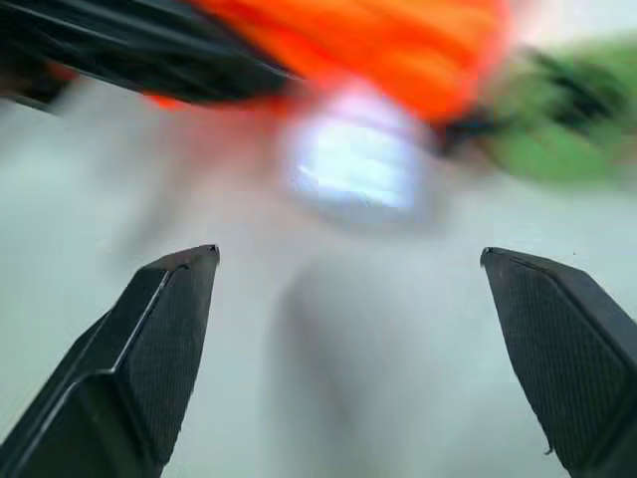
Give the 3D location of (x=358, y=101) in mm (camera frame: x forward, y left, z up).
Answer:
(129, -15, 45)

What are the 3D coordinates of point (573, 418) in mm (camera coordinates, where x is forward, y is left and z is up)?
(64, -42, -29)

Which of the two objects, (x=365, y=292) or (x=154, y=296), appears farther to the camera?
(x=365, y=292)

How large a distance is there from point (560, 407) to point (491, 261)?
37 millimetres

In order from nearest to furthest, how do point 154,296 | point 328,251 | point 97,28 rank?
point 154,296 → point 97,28 → point 328,251

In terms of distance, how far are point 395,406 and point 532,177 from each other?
92 mm

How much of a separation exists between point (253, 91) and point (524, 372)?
9.4cm

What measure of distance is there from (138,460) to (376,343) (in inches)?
2.87

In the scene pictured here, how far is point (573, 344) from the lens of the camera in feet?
0.215

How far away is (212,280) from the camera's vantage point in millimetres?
98

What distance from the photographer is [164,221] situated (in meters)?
0.155

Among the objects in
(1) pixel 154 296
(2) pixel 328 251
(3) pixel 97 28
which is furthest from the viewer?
(2) pixel 328 251

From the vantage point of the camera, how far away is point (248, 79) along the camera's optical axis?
106mm

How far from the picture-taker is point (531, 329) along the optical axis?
7.7cm

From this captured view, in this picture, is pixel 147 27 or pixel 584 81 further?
pixel 584 81

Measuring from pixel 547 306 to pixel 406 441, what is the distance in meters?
0.052

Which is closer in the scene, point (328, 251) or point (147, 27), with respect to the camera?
point (147, 27)

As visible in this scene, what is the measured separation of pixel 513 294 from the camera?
0.085 metres

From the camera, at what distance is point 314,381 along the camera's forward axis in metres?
0.117

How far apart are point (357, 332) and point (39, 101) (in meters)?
0.130

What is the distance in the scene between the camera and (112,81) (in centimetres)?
10.9

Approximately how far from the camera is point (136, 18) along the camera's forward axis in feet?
0.312

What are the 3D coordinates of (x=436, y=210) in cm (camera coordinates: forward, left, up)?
(13.5, -4.2, 1.0)
